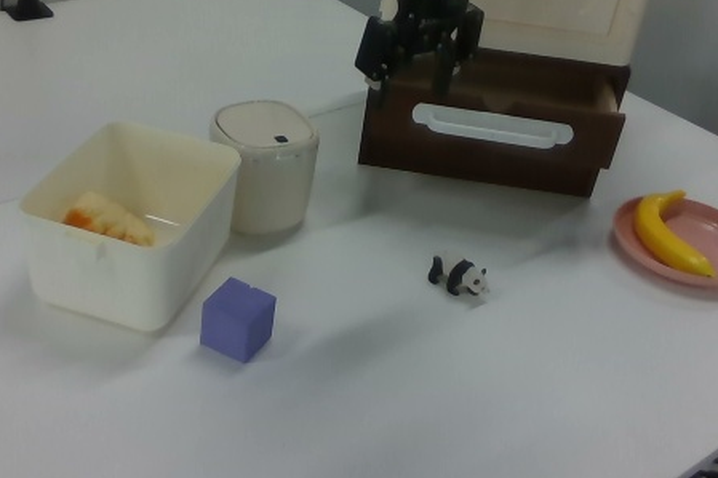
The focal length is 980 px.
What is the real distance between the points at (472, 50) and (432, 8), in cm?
11.4
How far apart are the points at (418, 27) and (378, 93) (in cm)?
8.1
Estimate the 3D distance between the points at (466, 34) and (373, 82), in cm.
12.0
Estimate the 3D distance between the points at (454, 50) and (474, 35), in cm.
3.0
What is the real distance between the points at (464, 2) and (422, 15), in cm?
4.4
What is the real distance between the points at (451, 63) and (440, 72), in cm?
2.1
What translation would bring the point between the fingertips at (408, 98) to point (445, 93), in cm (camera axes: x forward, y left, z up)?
1.3, -4.3, 0.7
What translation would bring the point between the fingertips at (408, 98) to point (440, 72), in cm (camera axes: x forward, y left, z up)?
1.1, -3.7, 3.0
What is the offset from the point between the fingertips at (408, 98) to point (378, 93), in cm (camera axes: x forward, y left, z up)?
-4.1, 3.7, 0.1
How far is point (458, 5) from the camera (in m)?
0.975
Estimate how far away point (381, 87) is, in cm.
103.1
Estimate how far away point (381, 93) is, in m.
1.033
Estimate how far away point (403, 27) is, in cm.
99.3
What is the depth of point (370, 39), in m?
0.997
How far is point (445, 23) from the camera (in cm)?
102.0
